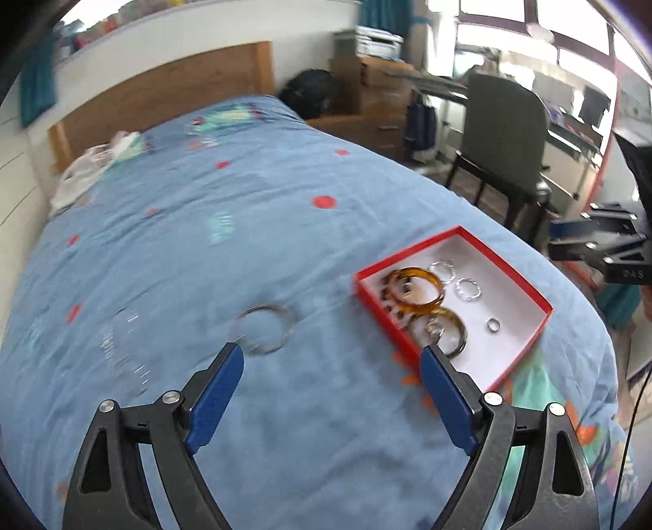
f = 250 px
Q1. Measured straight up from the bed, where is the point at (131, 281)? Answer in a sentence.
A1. Relative to the bed, the height of the point at (131, 281) is 0.0 inches.

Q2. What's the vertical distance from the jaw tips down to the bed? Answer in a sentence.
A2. The tool tip's height over the bed is 5.1 inches.

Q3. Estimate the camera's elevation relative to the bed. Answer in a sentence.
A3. The camera is 9.8 inches above the bed.

